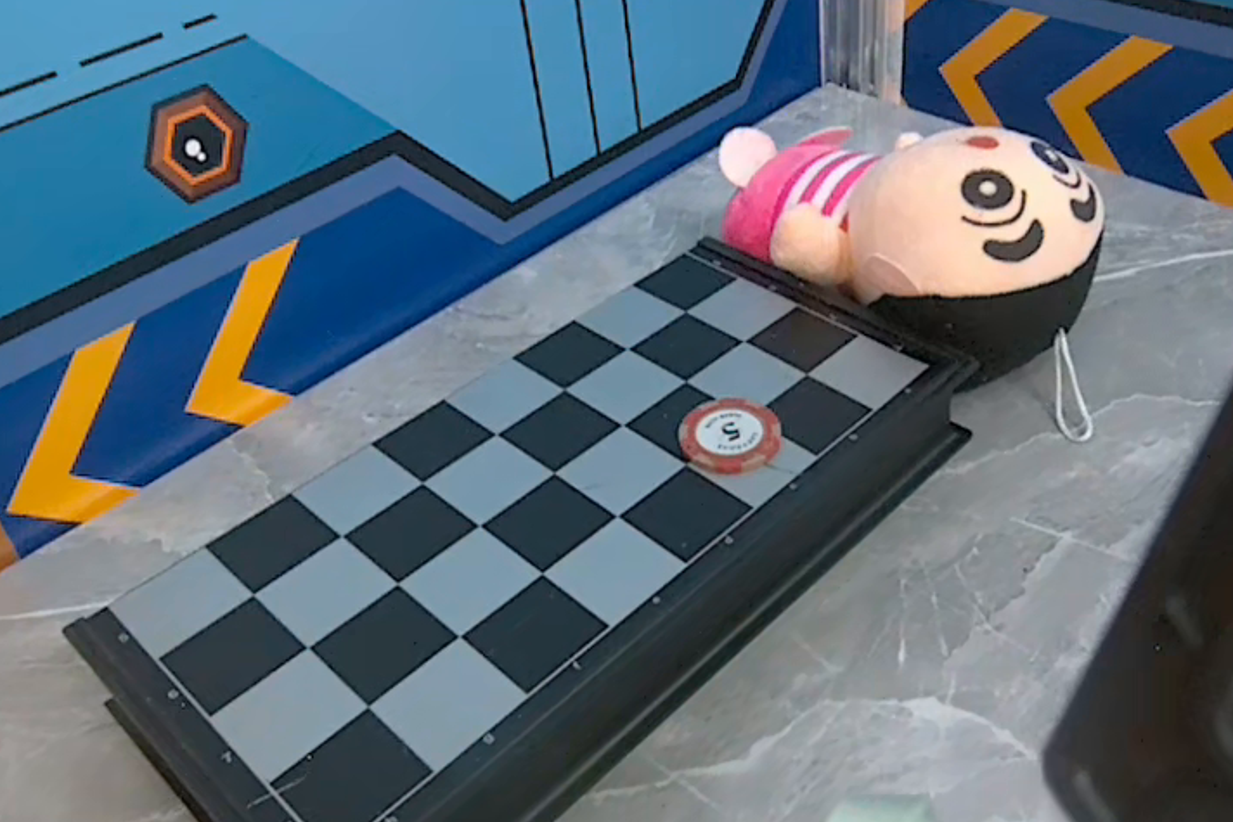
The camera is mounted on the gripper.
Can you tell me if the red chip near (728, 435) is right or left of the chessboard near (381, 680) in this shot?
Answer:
right
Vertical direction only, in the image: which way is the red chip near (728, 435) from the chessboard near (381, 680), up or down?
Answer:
up
